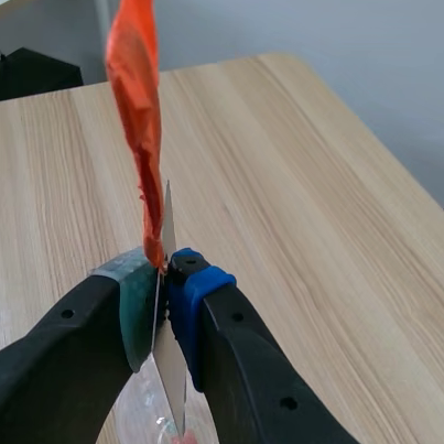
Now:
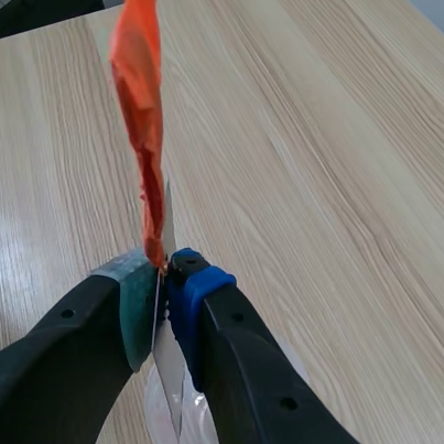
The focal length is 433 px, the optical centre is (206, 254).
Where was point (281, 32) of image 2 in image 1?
[238, 117]
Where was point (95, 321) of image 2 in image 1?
on the gripper
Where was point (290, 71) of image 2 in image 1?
[244, 149]
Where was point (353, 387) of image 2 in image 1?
hidden
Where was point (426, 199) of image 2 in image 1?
[351, 260]
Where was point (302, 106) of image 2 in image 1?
[253, 179]
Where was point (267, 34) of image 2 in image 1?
[226, 118]
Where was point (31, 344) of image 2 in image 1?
on the gripper
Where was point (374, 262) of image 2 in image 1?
[308, 310]
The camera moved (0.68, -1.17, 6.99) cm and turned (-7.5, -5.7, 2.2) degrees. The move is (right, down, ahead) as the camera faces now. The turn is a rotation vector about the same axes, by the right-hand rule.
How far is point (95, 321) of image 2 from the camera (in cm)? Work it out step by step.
Match in image 1: it moves with the camera, so can't triangulate
Depth by eye: about 8.9 cm
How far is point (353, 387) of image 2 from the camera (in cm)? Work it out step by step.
Match in image 1: hidden, so can't triangulate
Depth by eye: about 32.9 cm
